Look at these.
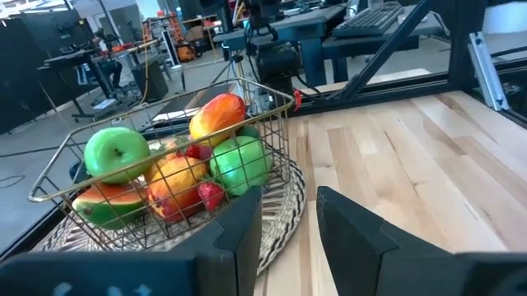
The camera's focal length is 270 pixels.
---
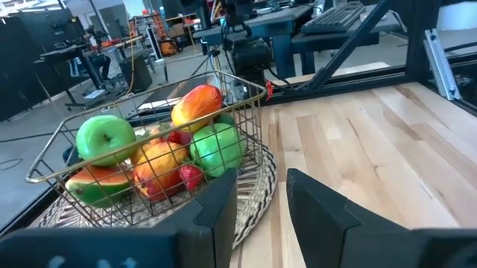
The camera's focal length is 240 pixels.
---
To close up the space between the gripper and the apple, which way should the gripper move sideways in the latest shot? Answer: left
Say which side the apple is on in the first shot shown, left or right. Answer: left
